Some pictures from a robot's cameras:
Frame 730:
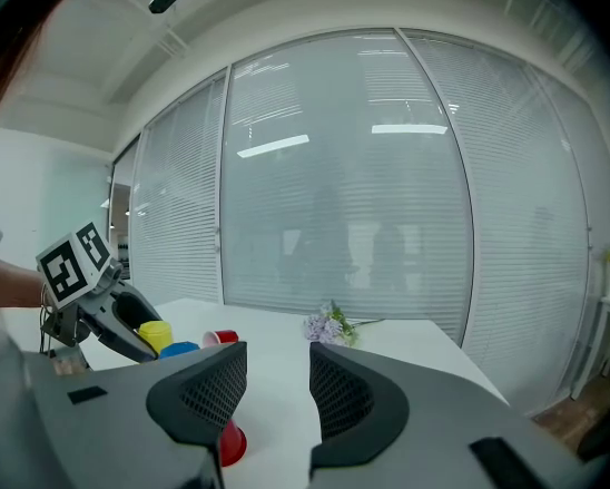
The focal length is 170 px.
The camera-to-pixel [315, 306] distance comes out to 63.5 centimetres.
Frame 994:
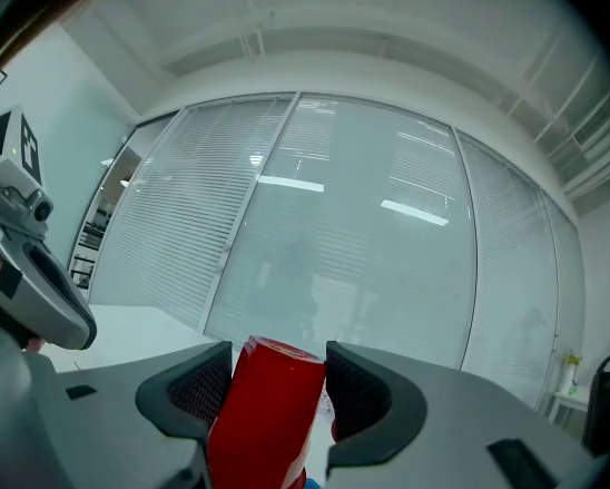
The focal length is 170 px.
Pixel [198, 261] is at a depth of 64.2 centimetres.
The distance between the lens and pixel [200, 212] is 72.3 centimetres.
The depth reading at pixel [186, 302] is 58.4 centimetres.
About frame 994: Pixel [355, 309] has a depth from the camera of 56.9 centimetres.
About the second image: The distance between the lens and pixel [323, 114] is 90.9 centimetres.
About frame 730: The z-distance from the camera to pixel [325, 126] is 64.7 centimetres.
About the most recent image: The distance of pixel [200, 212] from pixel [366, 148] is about 88.7 centimetres.
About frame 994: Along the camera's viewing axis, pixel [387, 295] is 57.9 centimetres out.
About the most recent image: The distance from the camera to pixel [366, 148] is 80.0 centimetres.
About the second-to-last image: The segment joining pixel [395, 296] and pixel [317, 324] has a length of 32.7 centimetres.
